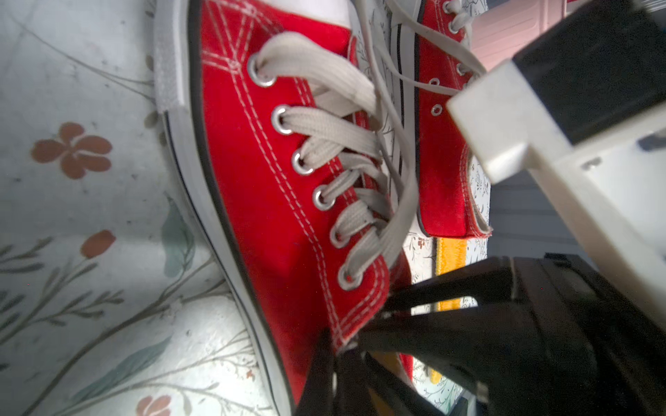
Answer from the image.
The shoe at (274,201) has a depth from the camera of 9.1 cm.
A string stretched from the shoe at (274,201) to the surface at (157,257) would measure 5.1 cm.
The scene depth at the surface at (106,219) is 8.1 cm.
From the lens, the surface at (157,257) is about 9.2 cm away.
Seen from the camera, of the surface at (512,209) and the surface at (221,290) the further one is the surface at (512,209).
From the look of it, the surface at (363,194) is 10.1 cm from the camera.
The picture puts the surface at (298,217) at a depth of 9.4 cm.
The straight-line distance between the surface at (298,217) and the surface at (512,209) is 65.8 cm.
